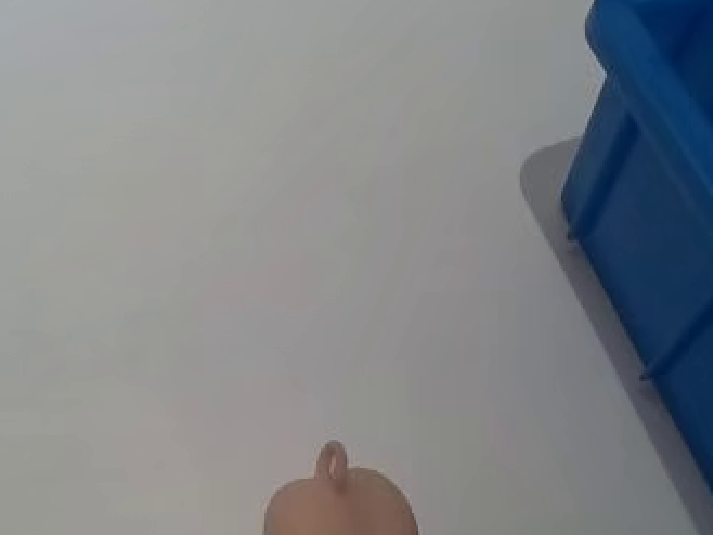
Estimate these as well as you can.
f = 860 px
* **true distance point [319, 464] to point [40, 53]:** 15.2 cm.
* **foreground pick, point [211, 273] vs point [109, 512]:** Point [109, 512].
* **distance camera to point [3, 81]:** 25.0 cm.
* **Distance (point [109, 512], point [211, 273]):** 6.7 cm.
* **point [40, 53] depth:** 25.8 cm.
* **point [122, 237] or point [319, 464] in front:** Point [319, 464].
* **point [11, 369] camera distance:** 20.6 cm.
